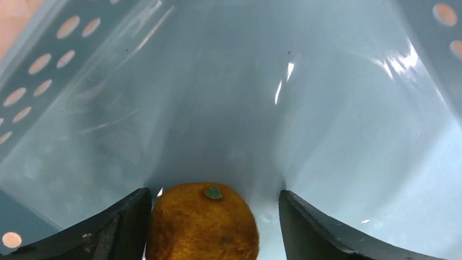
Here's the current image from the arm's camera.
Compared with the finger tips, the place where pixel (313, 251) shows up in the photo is lower.
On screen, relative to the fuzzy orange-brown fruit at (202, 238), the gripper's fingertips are higher.
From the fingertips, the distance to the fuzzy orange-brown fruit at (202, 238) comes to 33 millimetres.
